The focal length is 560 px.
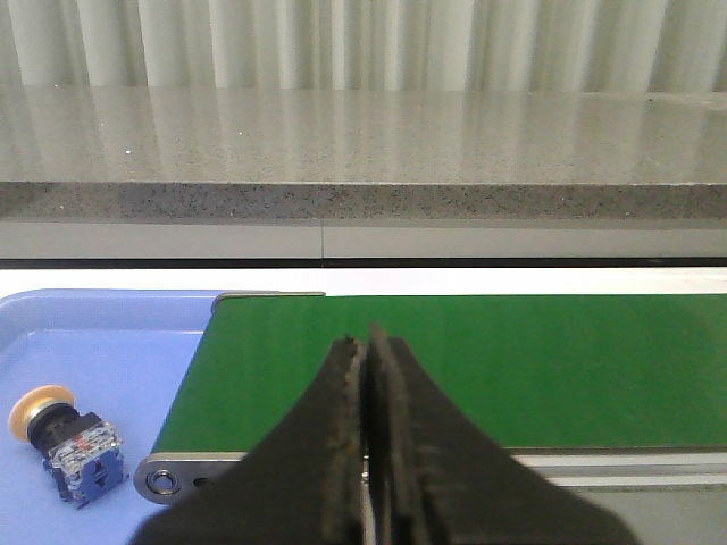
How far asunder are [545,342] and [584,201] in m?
0.266

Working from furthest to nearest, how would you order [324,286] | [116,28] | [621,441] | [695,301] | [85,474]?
1. [116,28]
2. [324,286]
3. [695,301]
4. [85,474]
5. [621,441]

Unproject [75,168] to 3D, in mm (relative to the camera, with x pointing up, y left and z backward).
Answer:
(84, 300, -587)

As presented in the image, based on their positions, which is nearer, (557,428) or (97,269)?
(557,428)

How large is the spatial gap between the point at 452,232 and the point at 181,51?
2.269 ft

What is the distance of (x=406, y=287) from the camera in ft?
1.828

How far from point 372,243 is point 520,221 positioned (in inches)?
6.12

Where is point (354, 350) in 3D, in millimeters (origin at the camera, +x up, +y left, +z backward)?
(-19, 2, -104)

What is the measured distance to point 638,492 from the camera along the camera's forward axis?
0.281 metres

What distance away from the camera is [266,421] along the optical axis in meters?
0.285

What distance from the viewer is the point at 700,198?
56.7cm

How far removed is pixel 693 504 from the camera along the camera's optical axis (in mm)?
290

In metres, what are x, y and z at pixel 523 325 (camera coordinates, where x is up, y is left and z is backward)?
(-0.049, -0.103, -0.365)

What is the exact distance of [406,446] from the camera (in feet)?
0.234

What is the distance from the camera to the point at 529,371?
32.1 centimetres

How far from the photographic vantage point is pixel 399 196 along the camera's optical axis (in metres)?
0.561

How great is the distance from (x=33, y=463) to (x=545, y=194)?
1.574 ft

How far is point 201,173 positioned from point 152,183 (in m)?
0.050

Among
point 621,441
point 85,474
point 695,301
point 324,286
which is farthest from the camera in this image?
point 324,286

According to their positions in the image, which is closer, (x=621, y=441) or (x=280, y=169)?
(x=621, y=441)

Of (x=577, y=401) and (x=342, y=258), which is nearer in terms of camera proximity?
(x=577, y=401)

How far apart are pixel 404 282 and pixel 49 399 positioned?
0.327 metres

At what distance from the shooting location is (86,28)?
1.000m
